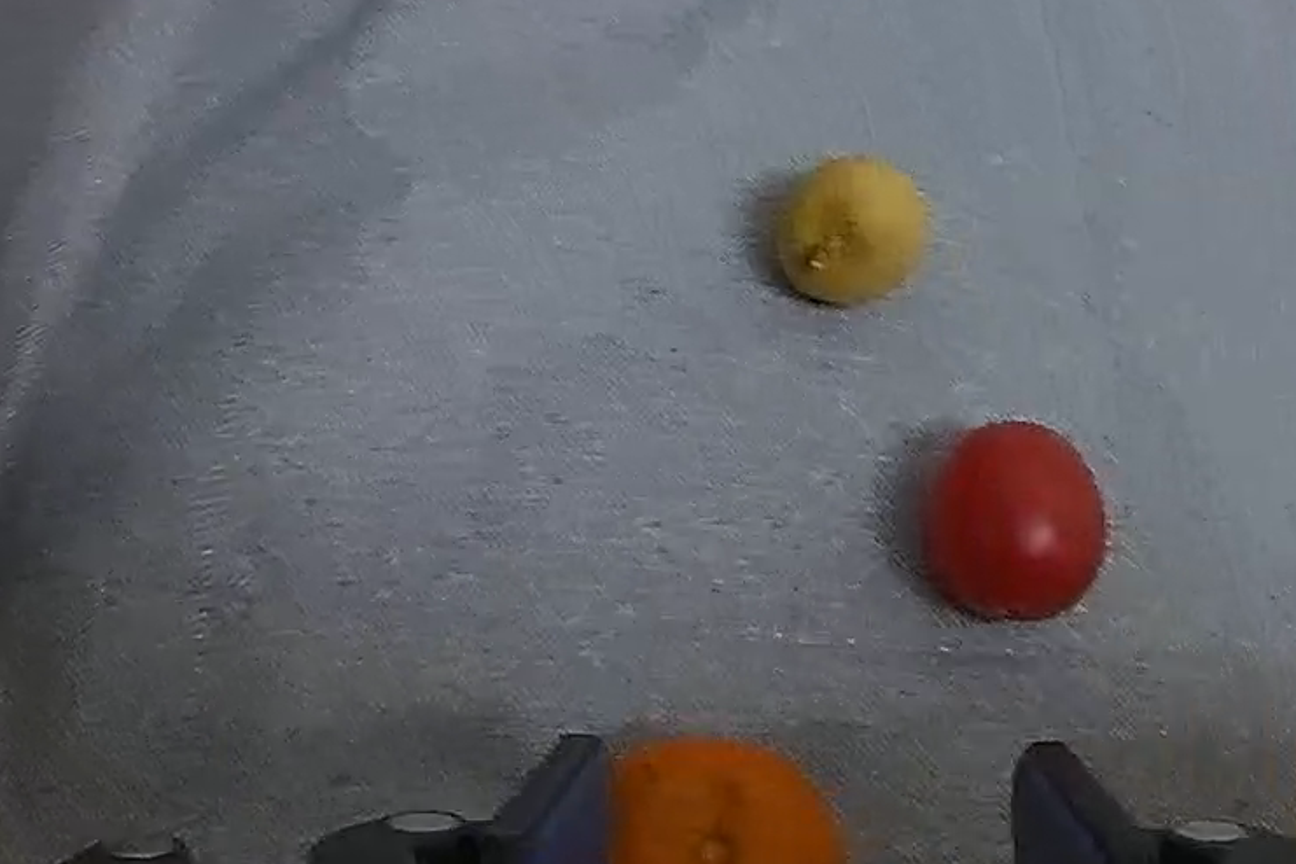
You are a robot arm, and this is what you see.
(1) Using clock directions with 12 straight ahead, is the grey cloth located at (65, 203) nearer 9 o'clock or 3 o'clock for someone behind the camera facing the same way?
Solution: 9 o'clock.
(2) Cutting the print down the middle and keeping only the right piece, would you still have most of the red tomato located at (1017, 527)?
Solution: Yes.
